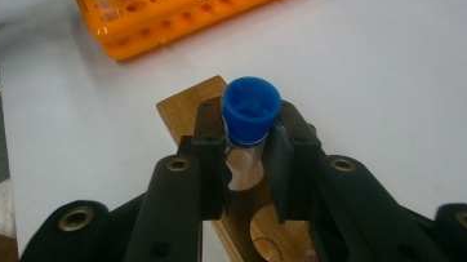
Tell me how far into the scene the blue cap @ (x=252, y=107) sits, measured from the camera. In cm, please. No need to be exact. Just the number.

8

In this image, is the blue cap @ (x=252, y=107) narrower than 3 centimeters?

yes

